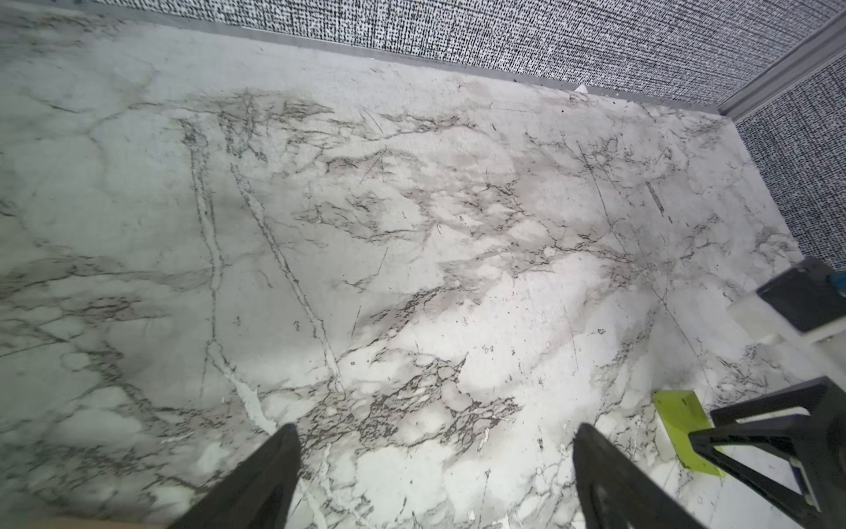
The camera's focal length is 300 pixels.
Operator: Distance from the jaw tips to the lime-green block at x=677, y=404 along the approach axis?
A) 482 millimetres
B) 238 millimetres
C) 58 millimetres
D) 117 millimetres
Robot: D
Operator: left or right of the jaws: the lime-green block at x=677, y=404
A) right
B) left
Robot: A
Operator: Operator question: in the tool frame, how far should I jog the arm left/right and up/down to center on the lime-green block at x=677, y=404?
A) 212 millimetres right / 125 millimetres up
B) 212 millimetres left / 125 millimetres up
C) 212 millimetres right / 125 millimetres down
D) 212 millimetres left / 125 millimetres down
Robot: C
